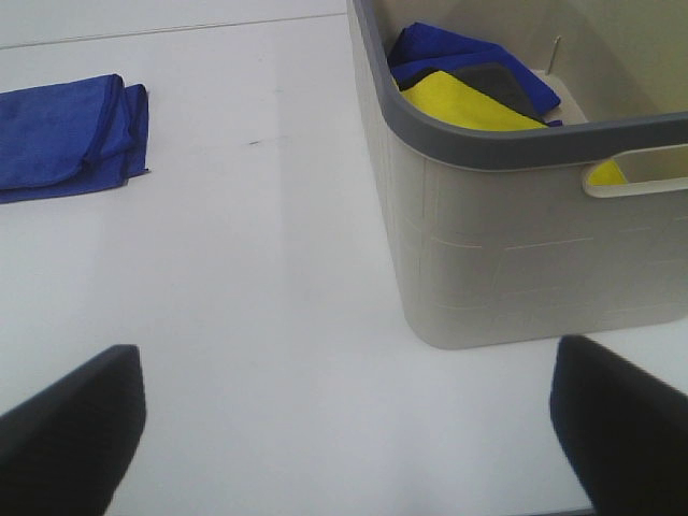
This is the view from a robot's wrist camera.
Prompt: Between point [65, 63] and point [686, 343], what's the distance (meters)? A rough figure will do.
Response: about 0.70 meters

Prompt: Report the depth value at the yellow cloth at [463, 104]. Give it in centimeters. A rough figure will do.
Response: about 46 centimeters

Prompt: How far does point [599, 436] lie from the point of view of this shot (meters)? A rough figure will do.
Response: about 0.10 meters

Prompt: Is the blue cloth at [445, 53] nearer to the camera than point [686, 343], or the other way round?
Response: point [686, 343]

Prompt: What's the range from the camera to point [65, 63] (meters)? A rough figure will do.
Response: about 0.65 meters

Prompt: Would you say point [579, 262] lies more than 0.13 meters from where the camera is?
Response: yes

